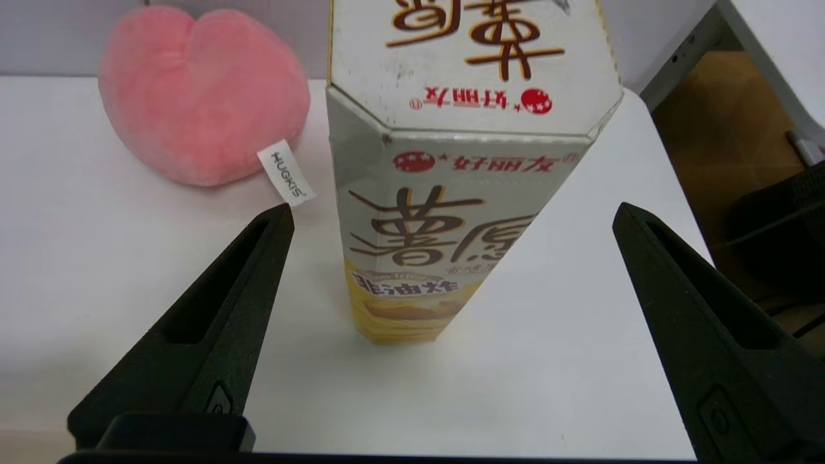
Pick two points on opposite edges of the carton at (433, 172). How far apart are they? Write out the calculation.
Physical size ≈ 5.1 cm
Endpoints: (334, 172), (571, 172)
Size in pixels = 571 − 334 = 237 px
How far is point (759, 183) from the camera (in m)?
1.35
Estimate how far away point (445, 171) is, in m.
0.09
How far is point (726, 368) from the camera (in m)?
0.07
